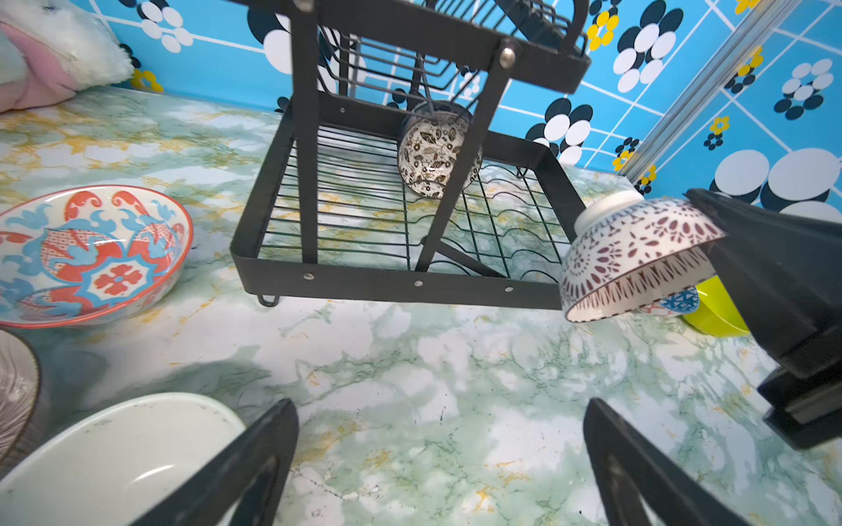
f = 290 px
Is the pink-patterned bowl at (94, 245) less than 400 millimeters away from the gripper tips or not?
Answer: yes
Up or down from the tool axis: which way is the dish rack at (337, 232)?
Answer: In the gripper's own frame, pointing straight at the dish rack at (337, 232) requires the gripper to move down.
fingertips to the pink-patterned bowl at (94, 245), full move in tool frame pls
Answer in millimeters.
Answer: Measured from the fingertips in the tool frame, the pink-patterned bowl at (94, 245) lies 297 millimeters left, 26 millimeters down and 168 millimeters forward.
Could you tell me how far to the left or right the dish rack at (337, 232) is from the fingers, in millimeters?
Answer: The left/right displacement of the dish rack at (337, 232) relative to the tool tip is 118 millimeters left.
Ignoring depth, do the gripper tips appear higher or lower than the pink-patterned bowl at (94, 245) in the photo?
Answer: In the photo, the gripper tips appear lower than the pink-patterned bowl at (94, 245).
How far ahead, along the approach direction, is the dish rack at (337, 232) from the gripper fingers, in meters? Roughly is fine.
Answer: The dish rack at (337, 232) lies ahead of the gripper tips, along the gripper axis, by 0.27 meters.
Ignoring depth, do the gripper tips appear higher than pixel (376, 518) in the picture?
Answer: Yes.
